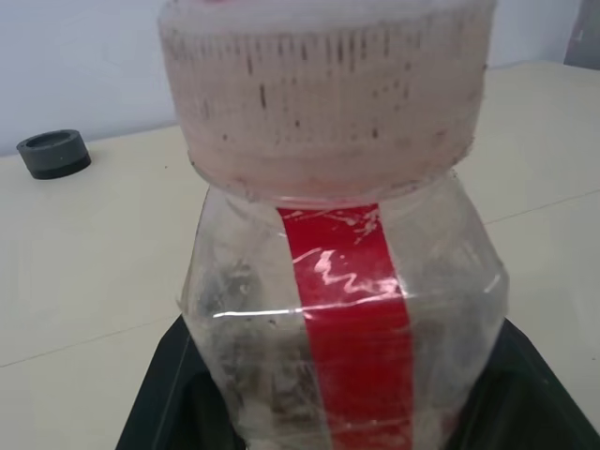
If you measured straight from pixel x=45, y=157 to pixel x=144, y=325 with a ruler, what would you get?
about 12 inches
Does pixel x=470, y=423 appear deeper in the image than pixel x=592, y=194? Write 1 for yes and 0 for no.
0
which of pixel x=51, y=353 and pixel x=45, y=157 does the camera see from farther away
pixel x=45, y=157
